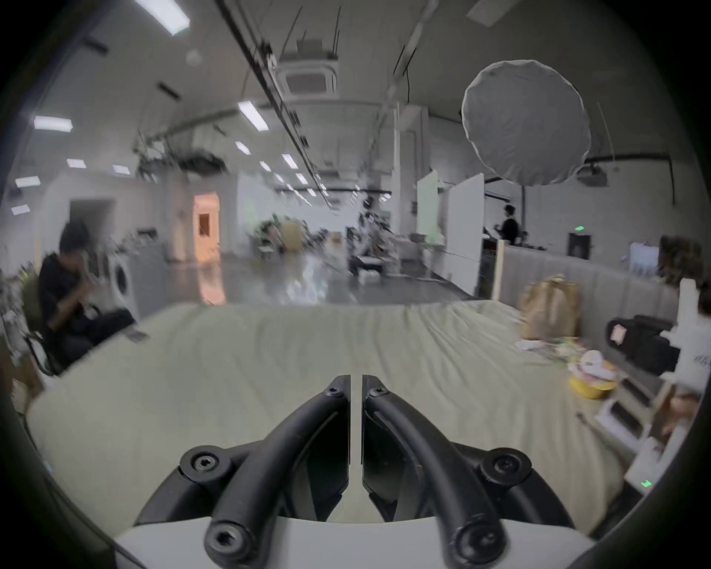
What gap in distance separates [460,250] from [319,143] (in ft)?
20.559

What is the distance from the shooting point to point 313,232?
7.047m

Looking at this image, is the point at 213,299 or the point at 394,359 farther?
the point at 213,299

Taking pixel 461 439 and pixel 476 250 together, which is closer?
pixel 461 439

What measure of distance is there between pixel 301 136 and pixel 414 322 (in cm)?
771.6

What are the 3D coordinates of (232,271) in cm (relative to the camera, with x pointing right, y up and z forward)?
(-299.7, 33.6, 459.2)

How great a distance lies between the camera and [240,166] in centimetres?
575.6

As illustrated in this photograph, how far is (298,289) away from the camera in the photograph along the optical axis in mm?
3299

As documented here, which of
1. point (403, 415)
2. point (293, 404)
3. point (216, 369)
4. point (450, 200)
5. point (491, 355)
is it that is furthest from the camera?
point (450, 200)

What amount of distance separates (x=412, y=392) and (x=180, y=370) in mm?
639

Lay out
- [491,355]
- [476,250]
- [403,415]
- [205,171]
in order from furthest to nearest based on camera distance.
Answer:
[205,171] > [476,250] > [491,355] > [403,415]

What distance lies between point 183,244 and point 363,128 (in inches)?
277.70

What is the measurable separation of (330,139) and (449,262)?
593.0 cm

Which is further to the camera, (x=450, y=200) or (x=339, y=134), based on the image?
(x=339, y=134)

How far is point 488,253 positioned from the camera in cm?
336.6

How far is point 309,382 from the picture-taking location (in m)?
0.486

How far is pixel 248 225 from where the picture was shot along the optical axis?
6.201 m

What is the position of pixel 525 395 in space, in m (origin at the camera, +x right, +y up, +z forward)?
(0.438, -0.284, 0.379)

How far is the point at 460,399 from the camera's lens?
413mm

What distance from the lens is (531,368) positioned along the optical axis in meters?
0.476

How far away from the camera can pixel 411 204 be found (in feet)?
18.426

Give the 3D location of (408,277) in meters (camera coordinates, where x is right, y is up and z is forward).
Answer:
(1.060, 0.165, 4.139)

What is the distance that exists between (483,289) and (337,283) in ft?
8.170
